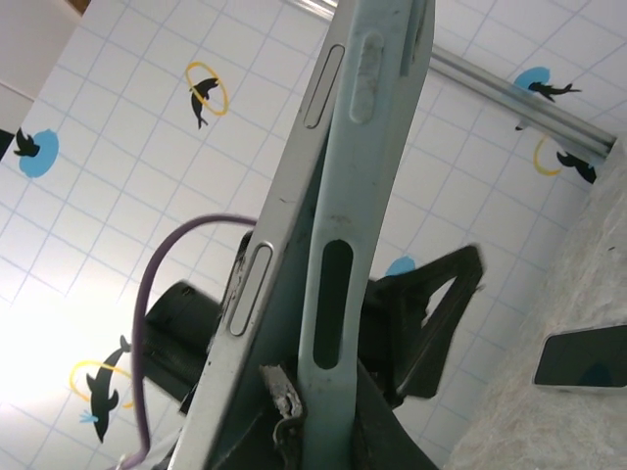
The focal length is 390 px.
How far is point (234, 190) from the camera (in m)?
0.693
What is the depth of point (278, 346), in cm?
9.3
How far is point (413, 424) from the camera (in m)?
0.662
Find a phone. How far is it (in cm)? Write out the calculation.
Position in the image: (580, 359)
Endpoints: (579, 330), (579, 391)
Size in pixels = 391 - 330 = 61 px
Physical size ≈ 7.1 cm
Depth = focal length · physical size / size in pixels = 390 · 7.1 / 61 = 45.4 cm
